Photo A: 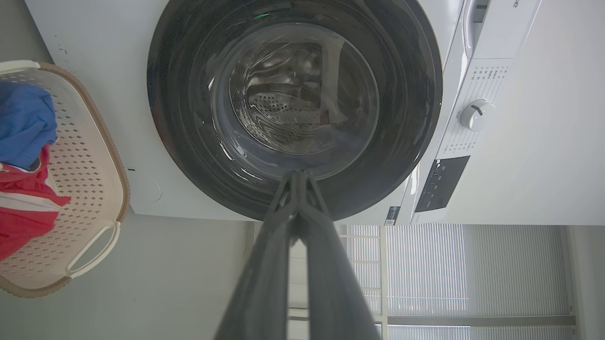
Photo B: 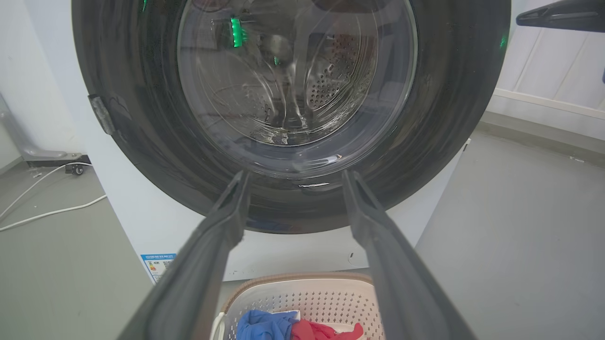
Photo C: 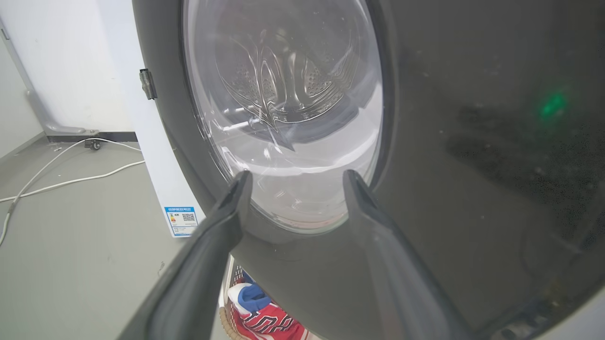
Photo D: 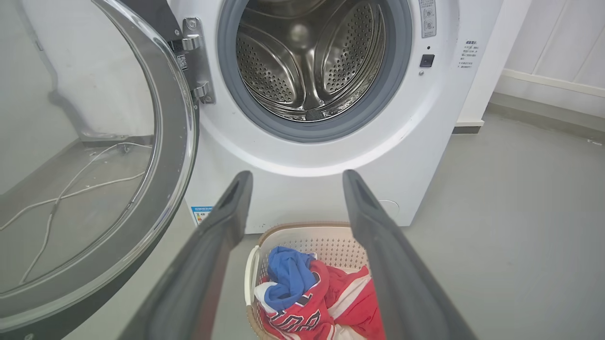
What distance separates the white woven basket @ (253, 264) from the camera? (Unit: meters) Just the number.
0.456

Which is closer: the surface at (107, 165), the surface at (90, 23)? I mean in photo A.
surface at (90, 23)

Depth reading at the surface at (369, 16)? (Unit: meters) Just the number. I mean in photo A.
0.330

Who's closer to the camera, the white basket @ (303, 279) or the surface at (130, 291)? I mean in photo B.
white basket @ (303, 279)

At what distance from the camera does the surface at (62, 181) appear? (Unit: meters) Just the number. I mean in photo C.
0.828

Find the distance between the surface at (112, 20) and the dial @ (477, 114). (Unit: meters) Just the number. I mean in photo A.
0.660

